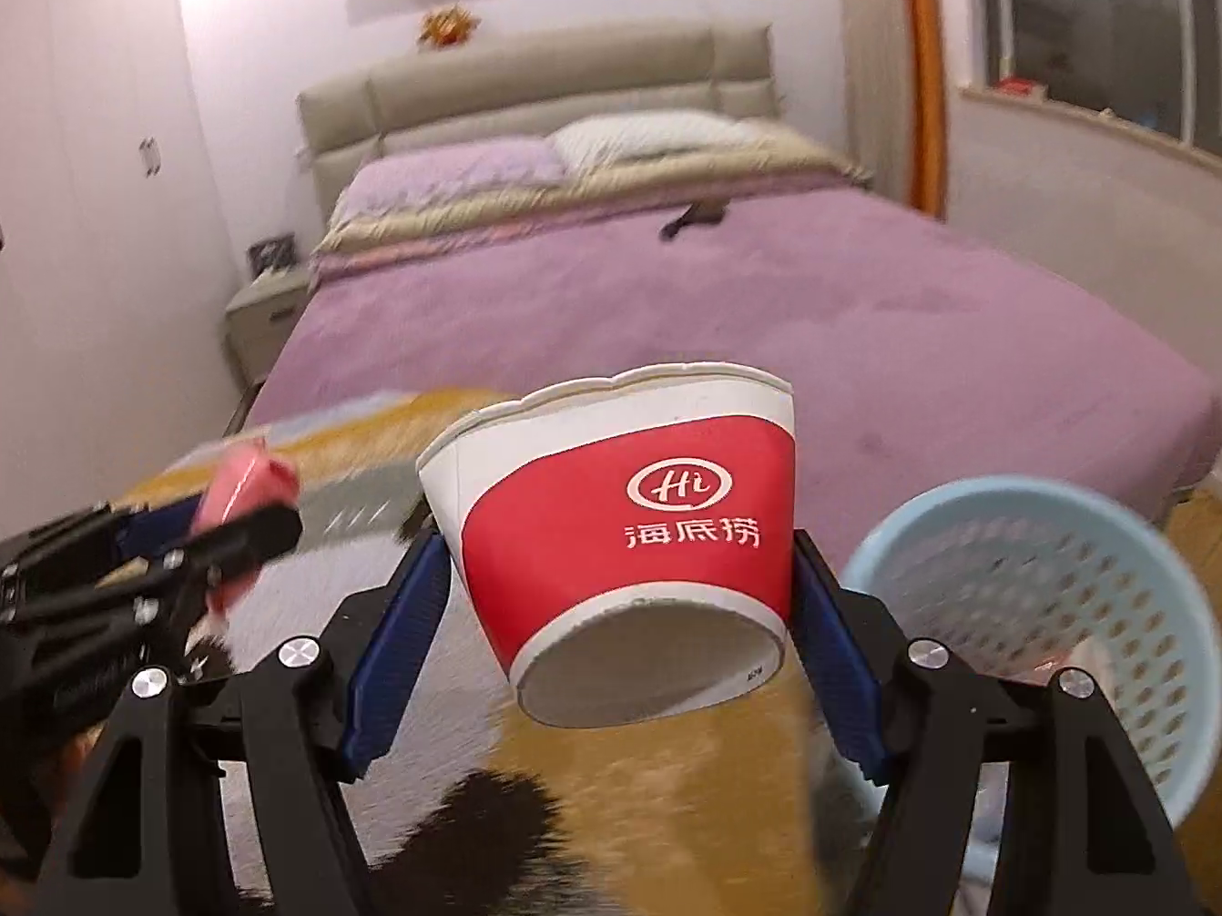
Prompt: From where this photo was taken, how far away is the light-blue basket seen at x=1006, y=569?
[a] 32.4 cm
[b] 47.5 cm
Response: a

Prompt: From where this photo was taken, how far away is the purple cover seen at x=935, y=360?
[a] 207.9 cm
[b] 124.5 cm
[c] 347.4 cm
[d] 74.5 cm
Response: d

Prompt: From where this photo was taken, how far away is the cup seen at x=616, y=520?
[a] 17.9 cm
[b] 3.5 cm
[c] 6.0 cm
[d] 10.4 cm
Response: d

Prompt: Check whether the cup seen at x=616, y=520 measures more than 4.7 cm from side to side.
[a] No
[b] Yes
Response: b

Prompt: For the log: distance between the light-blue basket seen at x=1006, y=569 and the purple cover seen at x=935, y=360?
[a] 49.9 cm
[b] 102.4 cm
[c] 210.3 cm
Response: a

